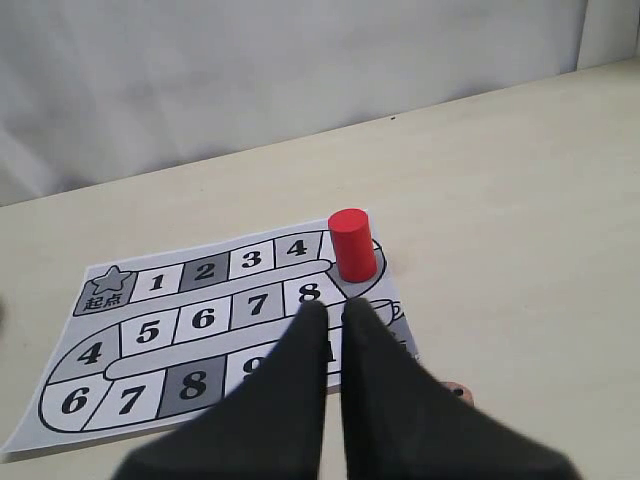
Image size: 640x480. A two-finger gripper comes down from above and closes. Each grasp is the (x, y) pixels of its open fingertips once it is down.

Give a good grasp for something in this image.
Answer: [[322, 253], [385, 241]]

